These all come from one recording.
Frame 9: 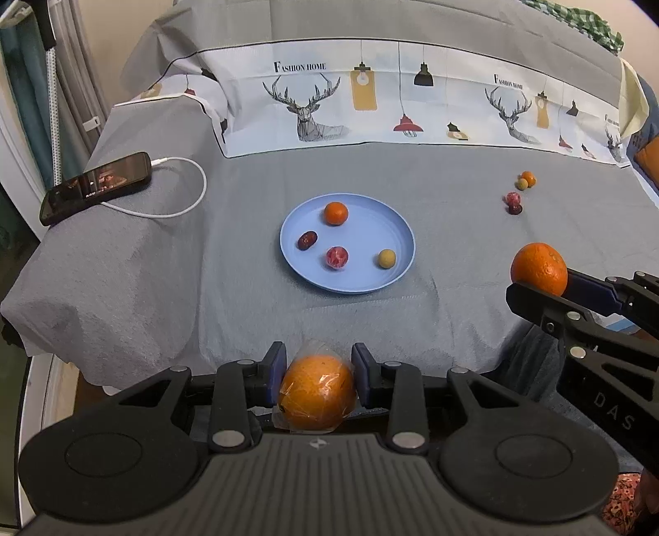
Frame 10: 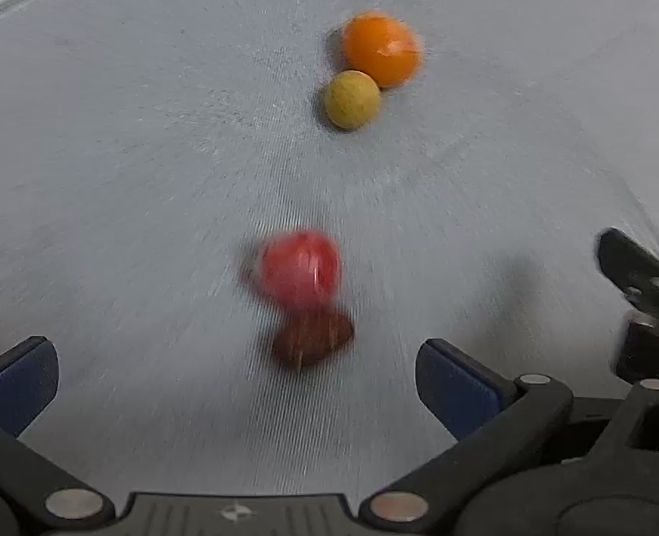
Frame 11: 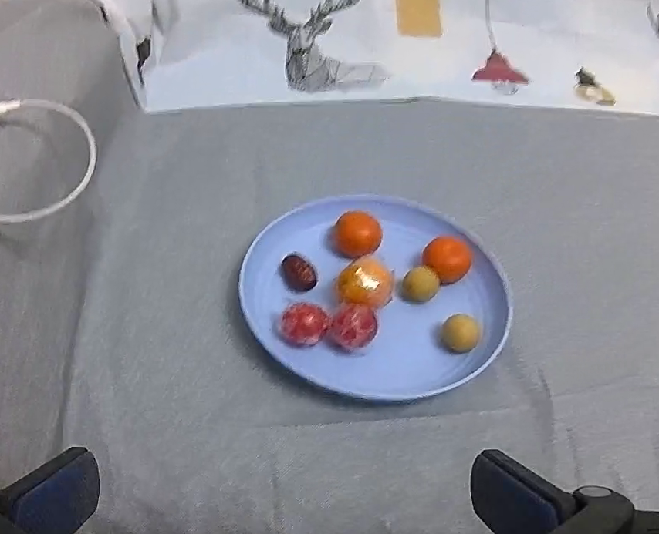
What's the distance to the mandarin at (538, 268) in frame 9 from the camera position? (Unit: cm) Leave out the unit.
13.5
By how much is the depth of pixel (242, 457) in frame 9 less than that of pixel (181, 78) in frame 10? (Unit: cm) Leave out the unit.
18.4
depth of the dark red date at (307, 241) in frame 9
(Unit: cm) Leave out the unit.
44.9
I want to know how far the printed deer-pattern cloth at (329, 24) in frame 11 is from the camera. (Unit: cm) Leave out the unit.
69.1
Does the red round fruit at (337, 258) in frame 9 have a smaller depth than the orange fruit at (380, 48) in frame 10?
No
